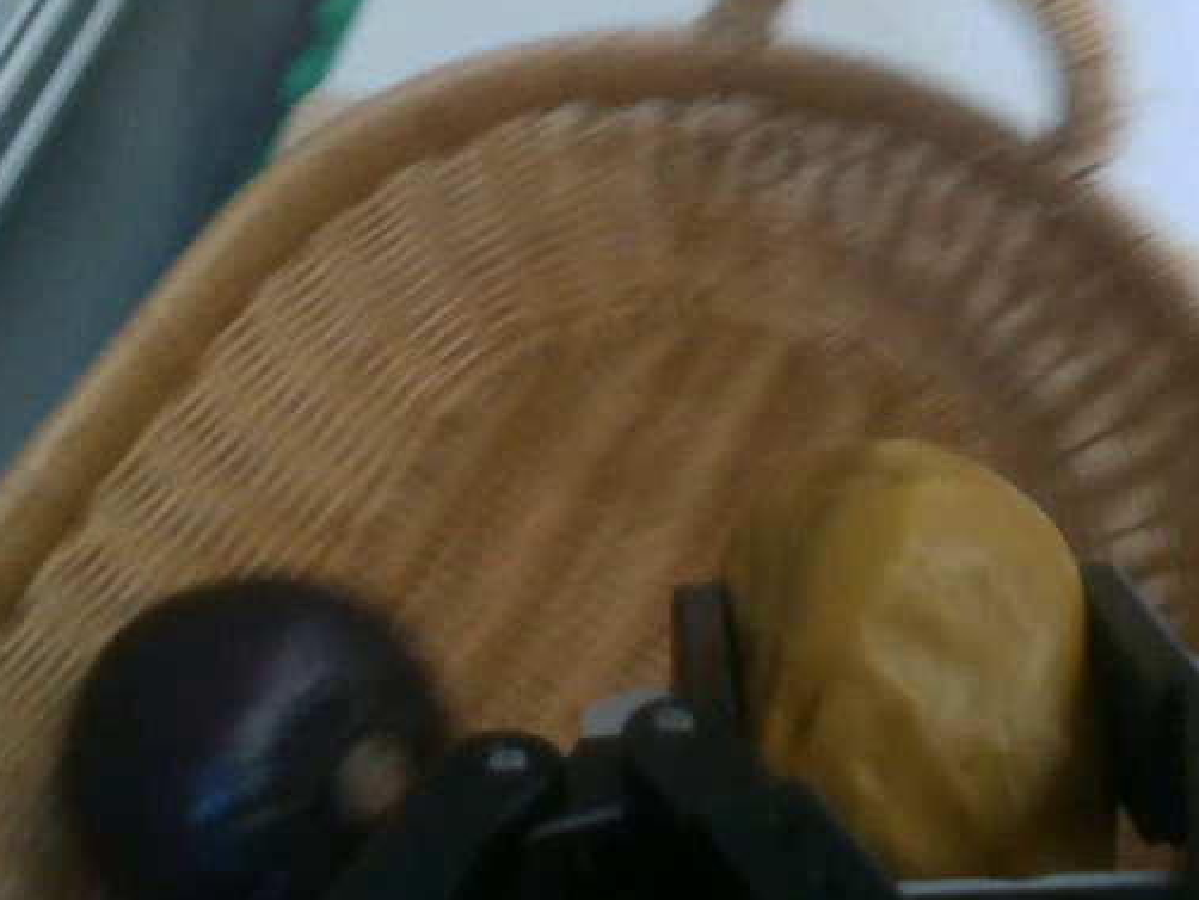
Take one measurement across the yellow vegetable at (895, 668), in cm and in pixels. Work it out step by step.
Physical size ≈ 3.8 cm
Opposite edges: (747, 689), (1082, 642)
Size in the image = sqrt((1082 - 747)^2 + (689 - 642)^2) = 338 px
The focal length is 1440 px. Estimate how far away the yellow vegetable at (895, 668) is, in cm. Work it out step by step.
Depth = focal length * physical size / size in the image = 1440 * 3.8 / 338 = 16.2 cm
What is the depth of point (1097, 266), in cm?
37.2
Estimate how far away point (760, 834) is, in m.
0.11
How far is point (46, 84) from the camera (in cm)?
49.9
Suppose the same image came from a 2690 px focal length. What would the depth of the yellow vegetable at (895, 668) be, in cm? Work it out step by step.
Depth = focal length * physical size / size in the image = 2690 * 3.8 / 338 = 30.2 cm
